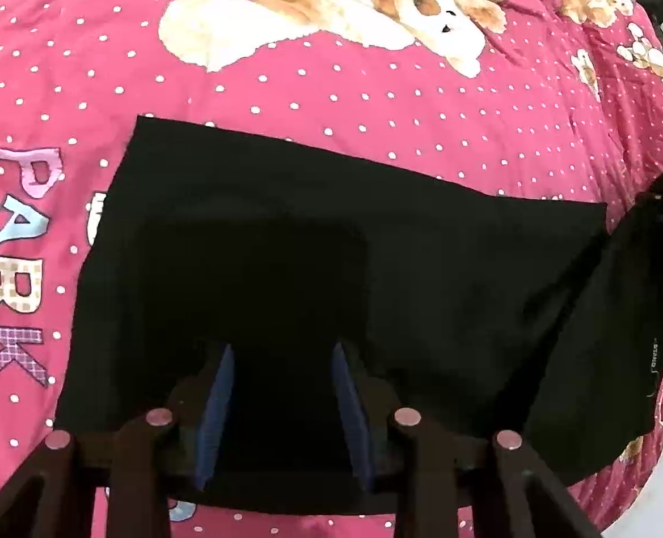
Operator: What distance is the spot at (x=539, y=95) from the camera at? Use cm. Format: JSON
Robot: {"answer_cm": 22.1}
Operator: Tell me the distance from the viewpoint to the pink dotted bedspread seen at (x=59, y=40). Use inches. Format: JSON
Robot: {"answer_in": 4.0}
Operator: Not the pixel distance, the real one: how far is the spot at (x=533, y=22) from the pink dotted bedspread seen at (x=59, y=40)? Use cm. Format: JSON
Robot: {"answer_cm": 36.4}
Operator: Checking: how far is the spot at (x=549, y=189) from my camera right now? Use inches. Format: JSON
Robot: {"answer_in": 8.5}
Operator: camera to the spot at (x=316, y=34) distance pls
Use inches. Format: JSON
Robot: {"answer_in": 6.2}
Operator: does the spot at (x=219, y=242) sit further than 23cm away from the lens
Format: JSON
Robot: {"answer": false}
